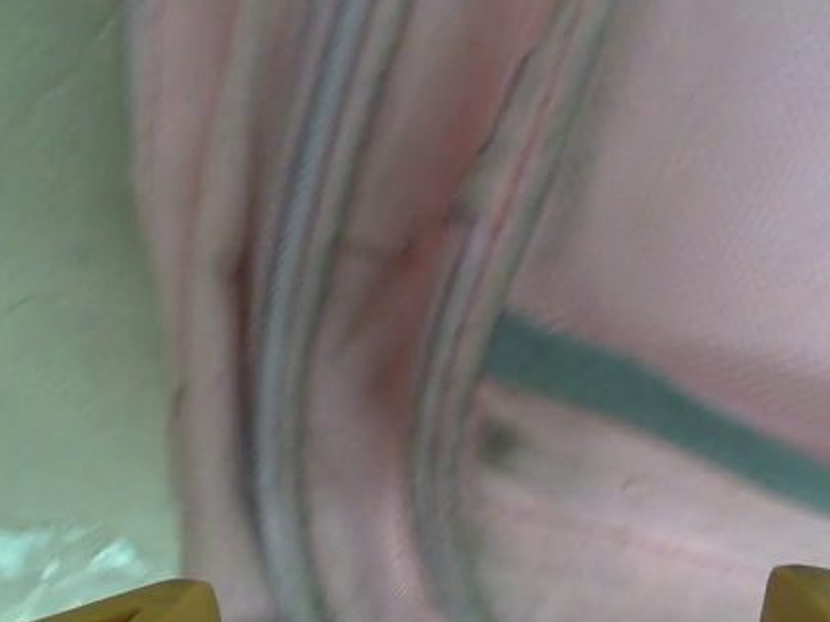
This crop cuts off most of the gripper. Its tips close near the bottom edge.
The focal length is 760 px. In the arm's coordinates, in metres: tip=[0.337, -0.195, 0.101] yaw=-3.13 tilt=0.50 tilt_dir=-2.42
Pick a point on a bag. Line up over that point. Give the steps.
Bag: at (644, 335)
Spot straight below the gripper: (362, 461)
Offset right in the picture ≈ 0.061 m
Offset up in the picture ≈ 0.023 m
Picture right, in the arm's axes = (cos(yaw), sin(yaw)) = (cos(-3.13), sin(-3.13)) = (-1.000, -0.012)
Picture up, in the arm's axes = (-sin(yaw), cos(yaw)) = (0.012, -1.000)
Move = offset right * picture right + offset up * picture up = 0.061 * (-1.000, -0.012) + 0.023 * (0.012, -1.000) = (-0.061, -0.024) m
Goal = tip + move = (0.337, -0.195) + (-0.061, -0.024) = (0.276, -0.219) m
Length of the move = sqrt((-0.061)^2 + (-0.024)^2) = 0.066 m
Lined up before moving (within 0.02 m)? 0.066 >= 0.02, so no
